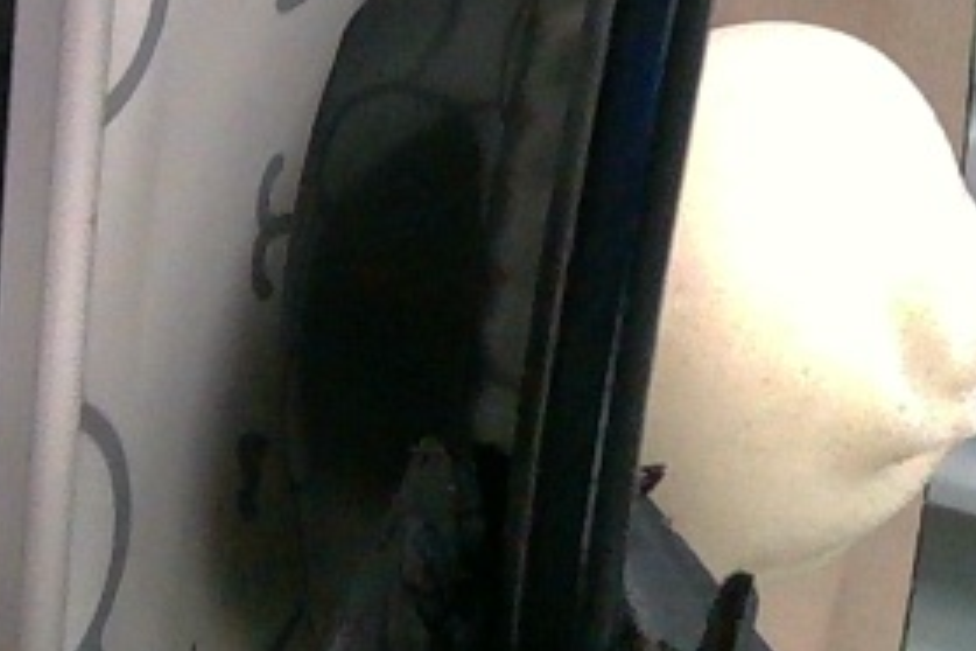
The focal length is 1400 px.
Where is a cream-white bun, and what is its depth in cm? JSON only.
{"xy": [834, 313], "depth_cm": 13.4}
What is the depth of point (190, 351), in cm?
13.8
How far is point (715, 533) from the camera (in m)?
0.14
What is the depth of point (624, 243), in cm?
7.0
